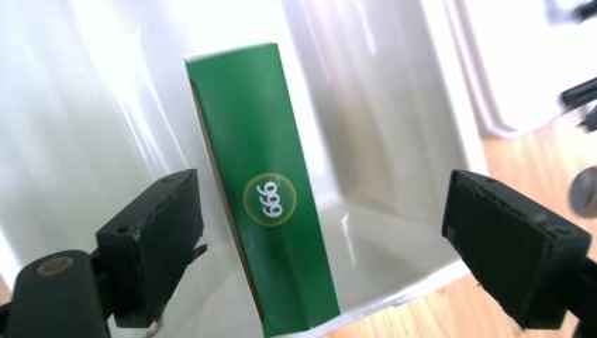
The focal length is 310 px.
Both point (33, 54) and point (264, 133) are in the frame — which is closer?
point (264, 133)

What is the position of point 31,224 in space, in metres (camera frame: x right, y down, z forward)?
(-0.196, 0.041, 0.224)

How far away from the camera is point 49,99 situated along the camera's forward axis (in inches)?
8.27

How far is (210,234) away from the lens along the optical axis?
239 millimetres

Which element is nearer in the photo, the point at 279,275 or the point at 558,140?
the point at 279,275

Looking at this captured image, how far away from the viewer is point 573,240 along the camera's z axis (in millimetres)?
60

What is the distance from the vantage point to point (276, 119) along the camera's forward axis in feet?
0.308

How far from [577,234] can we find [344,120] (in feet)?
0.605

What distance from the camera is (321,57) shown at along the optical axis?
229mm

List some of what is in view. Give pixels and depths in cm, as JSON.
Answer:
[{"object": "green rectangular cardboard box", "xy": [264, 233], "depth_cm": 10.0}]

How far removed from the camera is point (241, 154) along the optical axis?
9.5cm

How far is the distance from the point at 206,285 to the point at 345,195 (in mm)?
133

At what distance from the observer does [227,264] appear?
0.801 feet

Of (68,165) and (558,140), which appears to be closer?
(68,165)

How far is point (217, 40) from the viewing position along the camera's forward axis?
220 mm

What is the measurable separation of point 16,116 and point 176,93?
0.355 feet

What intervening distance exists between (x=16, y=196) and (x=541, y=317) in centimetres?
29.9

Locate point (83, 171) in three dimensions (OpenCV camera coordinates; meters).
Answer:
(-0.155, 0.002, 0.220)
